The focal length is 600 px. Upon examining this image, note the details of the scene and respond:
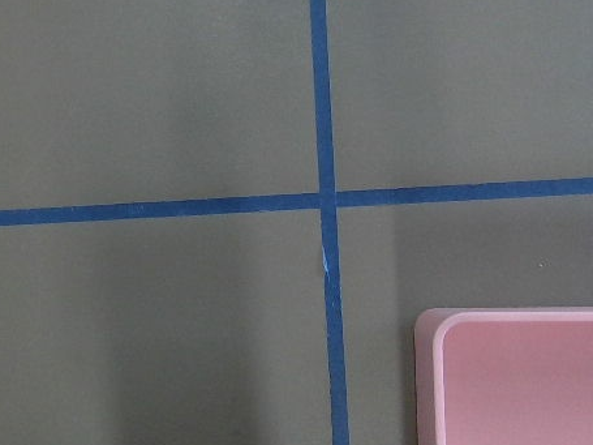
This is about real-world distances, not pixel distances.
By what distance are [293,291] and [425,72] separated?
0.524 feet

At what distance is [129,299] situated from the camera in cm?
37.6

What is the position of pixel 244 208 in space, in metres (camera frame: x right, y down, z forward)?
(-0.033, -0.009, 0.376)

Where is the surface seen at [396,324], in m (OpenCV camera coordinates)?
(0.061, 0.062, 0.372)

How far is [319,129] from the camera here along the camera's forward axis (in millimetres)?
376

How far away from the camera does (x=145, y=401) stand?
375 mm

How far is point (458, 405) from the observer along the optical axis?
36.5 centimetres

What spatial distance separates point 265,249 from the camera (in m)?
0.375

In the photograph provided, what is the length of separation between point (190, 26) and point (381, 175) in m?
0.154

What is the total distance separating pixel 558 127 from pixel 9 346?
367 mm

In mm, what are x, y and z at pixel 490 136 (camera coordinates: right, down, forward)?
(120, -53, 374)

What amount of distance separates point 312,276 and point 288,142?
0.084 meters

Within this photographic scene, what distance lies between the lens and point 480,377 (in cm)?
36.5

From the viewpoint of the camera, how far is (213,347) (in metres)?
0.375

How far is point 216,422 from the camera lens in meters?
0.374

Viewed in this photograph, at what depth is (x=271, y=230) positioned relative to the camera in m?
0.376

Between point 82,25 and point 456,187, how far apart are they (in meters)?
0.259

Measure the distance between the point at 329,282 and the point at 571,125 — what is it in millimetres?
178
